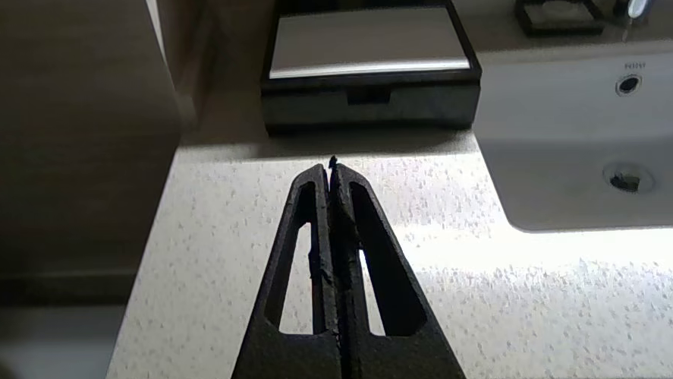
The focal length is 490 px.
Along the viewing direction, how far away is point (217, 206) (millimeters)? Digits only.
455

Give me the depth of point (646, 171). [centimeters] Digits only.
69.7

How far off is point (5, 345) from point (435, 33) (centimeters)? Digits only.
67.1

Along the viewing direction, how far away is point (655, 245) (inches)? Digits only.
15.6

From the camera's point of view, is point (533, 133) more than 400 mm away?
Yes.

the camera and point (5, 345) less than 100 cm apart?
Yes.

